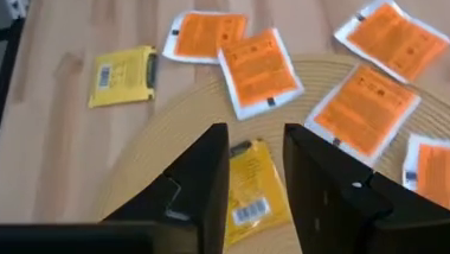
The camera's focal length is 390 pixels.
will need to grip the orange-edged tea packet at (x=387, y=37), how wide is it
roughly 8 cm
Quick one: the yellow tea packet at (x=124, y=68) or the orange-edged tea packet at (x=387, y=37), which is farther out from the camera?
the yellow tea packet
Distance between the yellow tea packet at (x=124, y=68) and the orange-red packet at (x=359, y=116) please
roughly 25 cm
